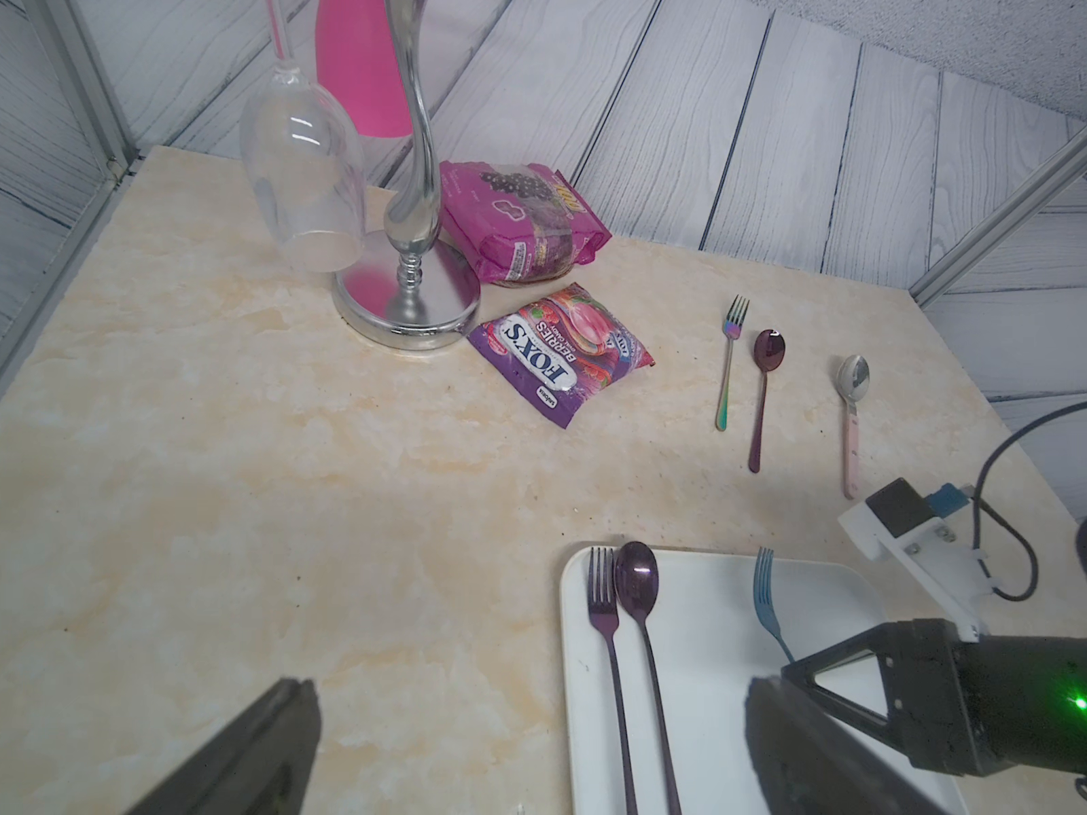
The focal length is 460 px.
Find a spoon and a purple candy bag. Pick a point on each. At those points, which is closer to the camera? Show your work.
Spoon: pixel (634, 558), depth ≈ 34.7 cm
Purple candy bag: pixel (522, 225), depth ≈ 45.0 cm
Comparison: 34.7 < 45.0
Closer: spoon
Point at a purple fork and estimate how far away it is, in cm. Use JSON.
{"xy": [603, 609], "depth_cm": 33.6}
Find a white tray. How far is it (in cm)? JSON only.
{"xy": [716, 649], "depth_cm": 34.9}
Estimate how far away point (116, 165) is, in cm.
47.8
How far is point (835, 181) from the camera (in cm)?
65.6
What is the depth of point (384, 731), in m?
0.273
